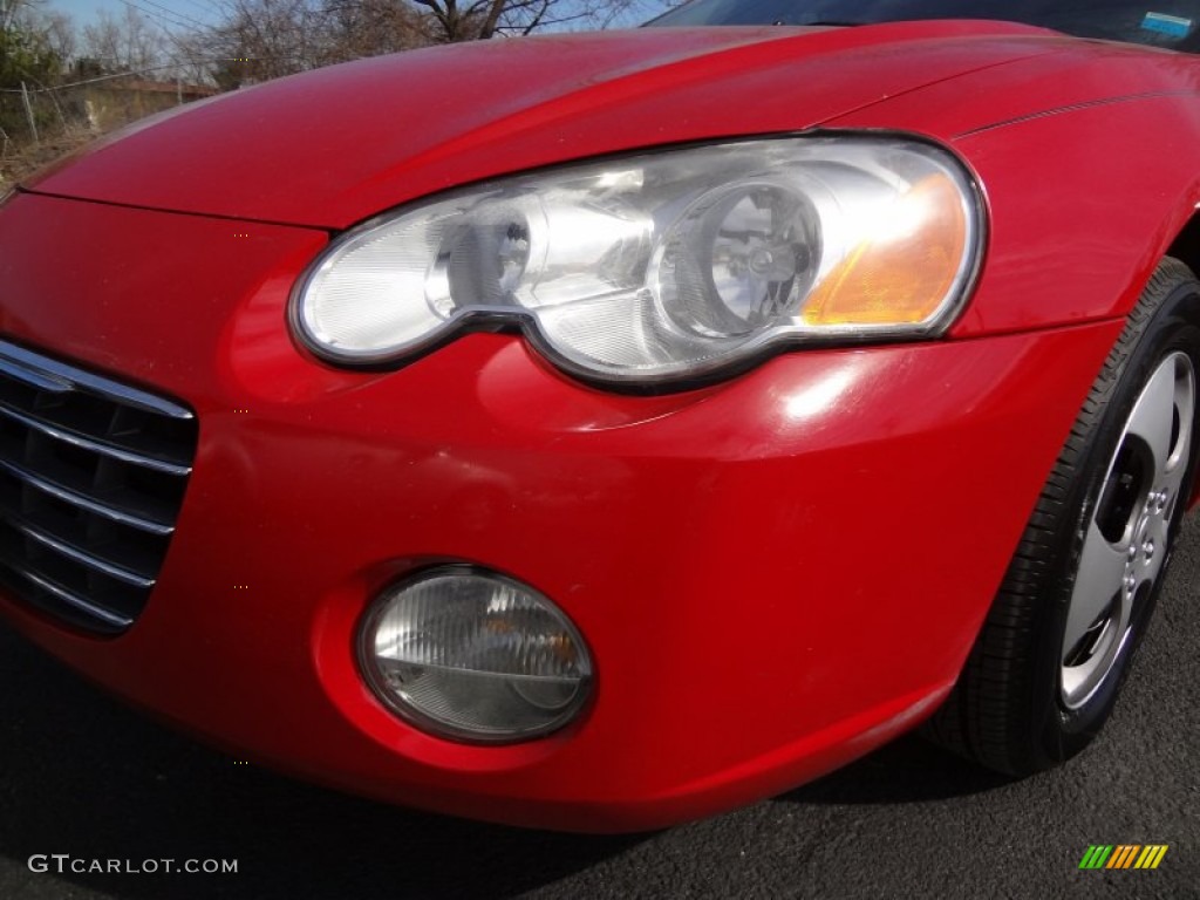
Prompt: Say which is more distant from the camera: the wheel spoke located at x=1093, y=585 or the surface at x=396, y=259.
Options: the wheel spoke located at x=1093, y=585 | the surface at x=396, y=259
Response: the wheel spoke located at x=1093, y=585

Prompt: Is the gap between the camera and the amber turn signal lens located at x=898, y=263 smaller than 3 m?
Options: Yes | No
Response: Yes

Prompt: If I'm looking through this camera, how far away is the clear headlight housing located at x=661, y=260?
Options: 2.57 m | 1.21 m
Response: 1.21 m

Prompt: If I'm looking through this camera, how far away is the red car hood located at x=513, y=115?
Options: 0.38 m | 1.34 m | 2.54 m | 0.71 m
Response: 1.34 m

